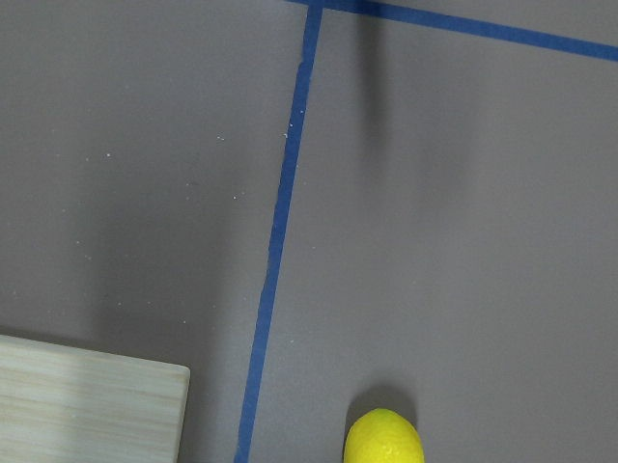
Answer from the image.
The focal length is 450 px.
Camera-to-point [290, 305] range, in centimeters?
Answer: Estimated at 31.9 centimetres.
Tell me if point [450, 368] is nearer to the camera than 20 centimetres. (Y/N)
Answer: N
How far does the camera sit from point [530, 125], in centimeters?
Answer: Its depth is about 31.7 centimetres.
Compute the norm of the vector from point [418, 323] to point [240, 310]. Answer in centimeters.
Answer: Just about 12.8 centimetres.
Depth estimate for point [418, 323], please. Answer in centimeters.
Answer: The depth is 32.3 centimetres.
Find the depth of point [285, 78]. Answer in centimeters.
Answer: It's 31.0 centimetres away.
